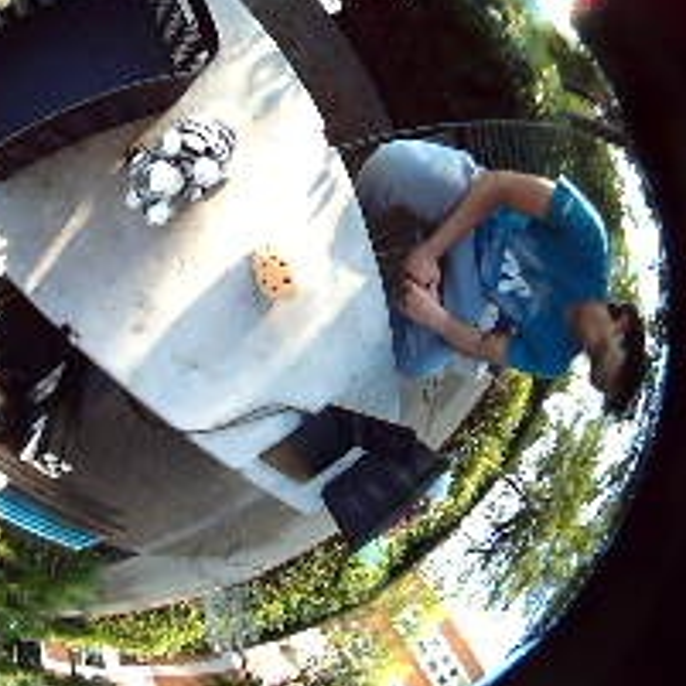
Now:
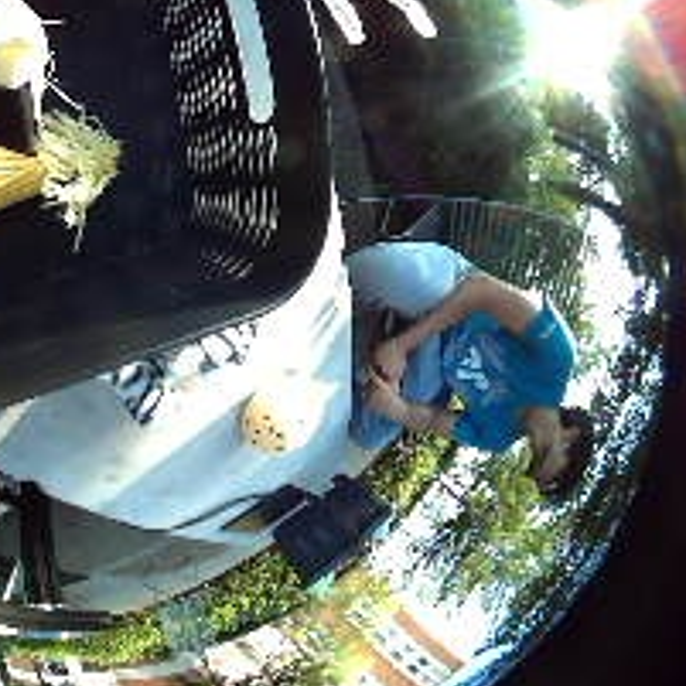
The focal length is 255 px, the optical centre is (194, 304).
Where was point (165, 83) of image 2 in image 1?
[156, 30]
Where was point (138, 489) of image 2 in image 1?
[165, 351]
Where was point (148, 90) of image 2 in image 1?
[146, 34]
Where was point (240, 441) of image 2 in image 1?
[261, 306]
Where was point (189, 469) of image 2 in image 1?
[212, 334]
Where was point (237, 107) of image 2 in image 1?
[182, 20]
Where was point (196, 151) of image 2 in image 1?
[175, 54]
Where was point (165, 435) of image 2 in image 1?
[184, 277]
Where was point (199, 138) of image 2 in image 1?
[175, 46]
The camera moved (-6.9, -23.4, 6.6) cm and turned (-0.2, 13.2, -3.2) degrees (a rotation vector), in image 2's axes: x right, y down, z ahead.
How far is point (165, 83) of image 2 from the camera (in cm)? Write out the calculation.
In image 1: (156, 30)
Lens distortion: too large to triangulate
Estimated depth ≈ 17.7 cm
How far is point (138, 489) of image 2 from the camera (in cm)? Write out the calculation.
In image 1: (165, 351)
Lens distortion: too large to triangulate
Estimated depth ≈ 37.3 cm
